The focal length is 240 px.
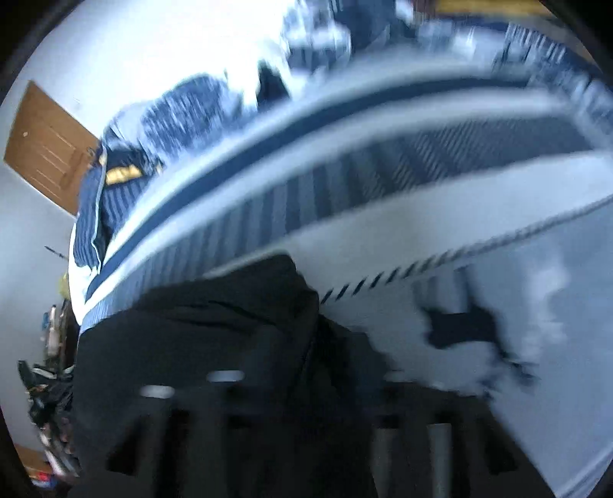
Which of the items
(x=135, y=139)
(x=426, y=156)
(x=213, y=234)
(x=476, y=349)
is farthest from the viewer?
(x=135, y=139)

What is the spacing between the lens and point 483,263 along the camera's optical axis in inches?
5.81

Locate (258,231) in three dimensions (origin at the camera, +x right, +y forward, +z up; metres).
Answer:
(-0.060, 0.263, 0.043)

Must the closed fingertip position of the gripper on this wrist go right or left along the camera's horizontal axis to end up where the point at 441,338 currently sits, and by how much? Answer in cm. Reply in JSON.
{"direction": "right", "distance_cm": 9.1}

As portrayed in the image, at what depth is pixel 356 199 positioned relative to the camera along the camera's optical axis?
22.3 centimetres

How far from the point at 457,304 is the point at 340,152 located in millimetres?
218

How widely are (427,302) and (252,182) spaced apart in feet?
0.90

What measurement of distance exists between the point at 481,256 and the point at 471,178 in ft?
0.28

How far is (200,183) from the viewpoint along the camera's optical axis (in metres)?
0.40

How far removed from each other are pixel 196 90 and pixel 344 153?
49.3 centimetres

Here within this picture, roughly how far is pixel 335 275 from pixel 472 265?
11.6cm

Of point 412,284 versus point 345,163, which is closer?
point 412,284

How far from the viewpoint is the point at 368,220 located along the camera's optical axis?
208 millimetres

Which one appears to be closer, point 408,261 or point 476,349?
point 476,349

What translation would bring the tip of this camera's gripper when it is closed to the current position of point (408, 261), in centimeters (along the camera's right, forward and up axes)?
(7.7, 4.7, 4.3)

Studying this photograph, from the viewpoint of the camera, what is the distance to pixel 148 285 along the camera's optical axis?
0.34 metres

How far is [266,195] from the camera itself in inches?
11.27

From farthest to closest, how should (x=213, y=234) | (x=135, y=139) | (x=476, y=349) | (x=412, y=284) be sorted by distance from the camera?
1. (x=135, y=139)
2. (x=213, y=234)
3. (x=412, y=284)
4. (x=476, y=349)

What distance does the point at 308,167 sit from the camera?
0.28m

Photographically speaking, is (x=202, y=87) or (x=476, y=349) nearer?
(x=476, y=349)

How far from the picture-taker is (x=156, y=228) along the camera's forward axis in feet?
1.37

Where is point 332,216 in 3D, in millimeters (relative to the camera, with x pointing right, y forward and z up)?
(21, 226, 52)

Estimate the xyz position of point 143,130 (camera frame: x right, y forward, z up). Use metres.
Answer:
(-0.519, 0.497, 0.432)

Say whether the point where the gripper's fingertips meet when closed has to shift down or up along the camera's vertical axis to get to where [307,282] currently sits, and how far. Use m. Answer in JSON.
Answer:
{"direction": "up", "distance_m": 0.025}

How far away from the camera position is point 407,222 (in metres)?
0.19

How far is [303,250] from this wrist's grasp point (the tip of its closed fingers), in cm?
11.0

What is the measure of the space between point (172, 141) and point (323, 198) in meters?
0.59
